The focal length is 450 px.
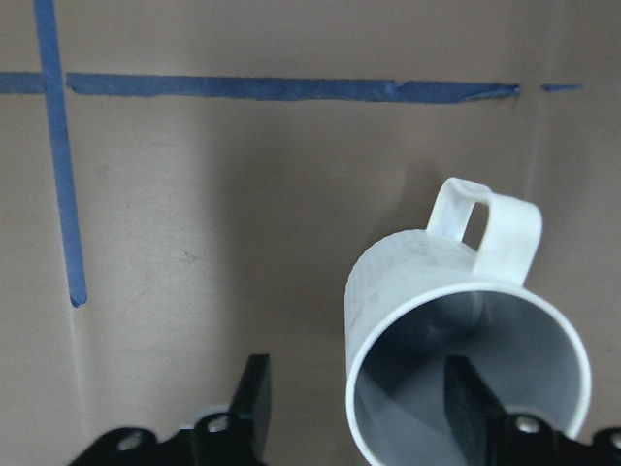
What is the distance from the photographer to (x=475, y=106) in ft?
0.722

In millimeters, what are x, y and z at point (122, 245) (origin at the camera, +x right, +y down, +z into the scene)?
(-106, 7, 245)

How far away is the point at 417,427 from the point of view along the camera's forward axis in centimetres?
19.0

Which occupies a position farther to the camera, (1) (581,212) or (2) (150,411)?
(2) (150,411)

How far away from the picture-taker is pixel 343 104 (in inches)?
8.73

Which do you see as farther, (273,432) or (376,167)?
(273,432)

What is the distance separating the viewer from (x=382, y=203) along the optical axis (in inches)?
9.23

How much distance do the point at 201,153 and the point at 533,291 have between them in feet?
0.624

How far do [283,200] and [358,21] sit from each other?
0.093 meters

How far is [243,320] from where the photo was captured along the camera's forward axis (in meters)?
0.255

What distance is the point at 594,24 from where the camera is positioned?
0.209m

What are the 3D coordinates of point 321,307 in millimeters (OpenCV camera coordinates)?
(2, 41, 251)

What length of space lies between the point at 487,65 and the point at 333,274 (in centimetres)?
12.9

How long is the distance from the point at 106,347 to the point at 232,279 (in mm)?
87

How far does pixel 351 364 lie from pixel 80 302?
0.569 ft

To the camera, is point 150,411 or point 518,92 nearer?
point 518,92

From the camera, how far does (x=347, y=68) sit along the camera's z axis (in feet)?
0.713

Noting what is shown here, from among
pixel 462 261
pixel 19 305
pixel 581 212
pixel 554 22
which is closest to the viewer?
pixel 462 261

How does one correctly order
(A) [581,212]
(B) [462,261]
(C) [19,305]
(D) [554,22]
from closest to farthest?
(B) [462,261] → (D) [554,22] → (A) [581,212] → (C) [19,305]

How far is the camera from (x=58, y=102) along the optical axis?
225 mm

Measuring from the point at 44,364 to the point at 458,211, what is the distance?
0.250m

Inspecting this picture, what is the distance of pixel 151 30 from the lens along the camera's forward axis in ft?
0.706

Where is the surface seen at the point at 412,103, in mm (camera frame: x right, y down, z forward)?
(46, -63, 221)
